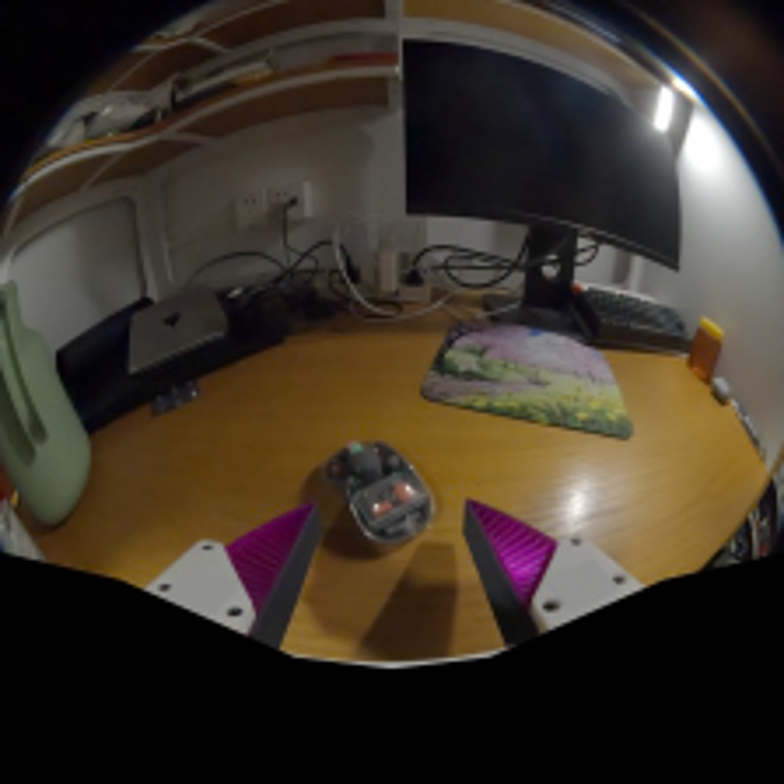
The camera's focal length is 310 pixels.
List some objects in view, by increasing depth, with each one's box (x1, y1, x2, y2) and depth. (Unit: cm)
clear plastic container: [322, 441, 434, 546]; 20.4 cm
floral mouse pad: [424, 322, 634, 438]; 36.8 cm
black keyboard: [570, 287, 690, 354]; 42.2 cm
white wall socket: [266, 182, 315, 220]; 52.5 cm
white wall socket: [234, 189, 266, 228]; 53.6 cm
white power strip: [354, 284, 434, 304]; 57.0 cm

